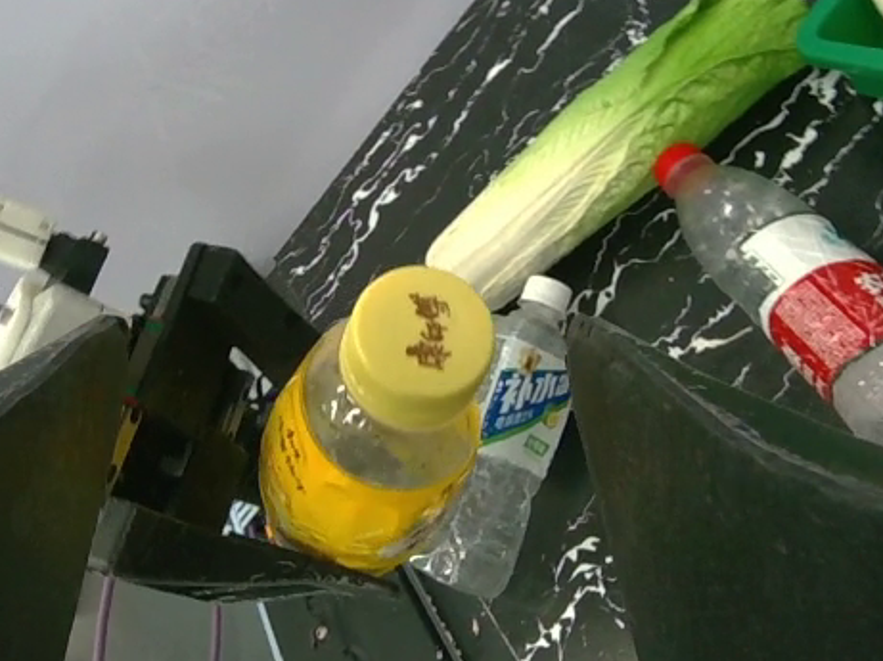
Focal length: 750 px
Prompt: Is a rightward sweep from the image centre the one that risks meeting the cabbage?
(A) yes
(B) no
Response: (A) yes

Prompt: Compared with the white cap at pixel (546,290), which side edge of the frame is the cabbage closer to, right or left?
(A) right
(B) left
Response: (A) right

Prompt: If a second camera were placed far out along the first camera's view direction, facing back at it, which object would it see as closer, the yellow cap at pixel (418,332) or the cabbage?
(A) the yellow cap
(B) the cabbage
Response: (B) the cabbage

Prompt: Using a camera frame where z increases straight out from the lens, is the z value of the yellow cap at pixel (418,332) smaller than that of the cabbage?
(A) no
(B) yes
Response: (B) yes

